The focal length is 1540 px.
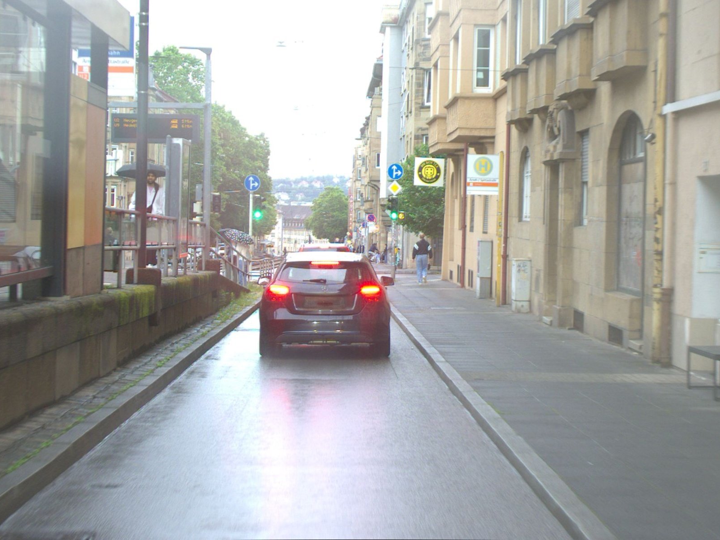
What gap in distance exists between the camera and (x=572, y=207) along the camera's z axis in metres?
28.0

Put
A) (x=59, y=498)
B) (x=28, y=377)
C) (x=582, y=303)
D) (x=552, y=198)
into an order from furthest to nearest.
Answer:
(x=552, y=198)
(x=582, y=303)
(x=28, y=377)
(x=59, y=498)

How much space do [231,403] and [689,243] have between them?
6.30 m

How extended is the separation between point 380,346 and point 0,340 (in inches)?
426

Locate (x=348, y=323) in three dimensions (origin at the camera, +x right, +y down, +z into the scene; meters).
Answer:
(-0.14, 0.69, 19.90)

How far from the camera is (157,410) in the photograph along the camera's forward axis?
557 inches

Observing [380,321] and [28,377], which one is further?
[380,321]

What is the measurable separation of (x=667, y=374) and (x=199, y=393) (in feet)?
18.3

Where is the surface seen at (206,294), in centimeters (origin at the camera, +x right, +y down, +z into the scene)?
(-243, 38, 2439)

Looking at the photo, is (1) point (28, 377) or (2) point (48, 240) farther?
(2) point (48, 240)

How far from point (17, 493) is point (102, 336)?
5381mm

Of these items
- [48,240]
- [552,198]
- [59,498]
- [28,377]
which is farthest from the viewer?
[552,198]

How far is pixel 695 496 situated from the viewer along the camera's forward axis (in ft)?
29.8

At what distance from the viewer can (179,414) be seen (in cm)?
1371

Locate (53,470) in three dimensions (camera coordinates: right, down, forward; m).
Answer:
(-1.93, 1.25, 9.72)

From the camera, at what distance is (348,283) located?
790 inches

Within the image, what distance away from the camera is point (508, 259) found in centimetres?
3900

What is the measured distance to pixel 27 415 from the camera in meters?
11.3

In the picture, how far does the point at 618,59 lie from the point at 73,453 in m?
12.6

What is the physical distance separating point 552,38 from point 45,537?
76.9 feet

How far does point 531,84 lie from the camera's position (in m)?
32.3

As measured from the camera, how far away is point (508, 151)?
39.9 metres

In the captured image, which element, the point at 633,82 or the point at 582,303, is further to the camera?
the point at 582,303
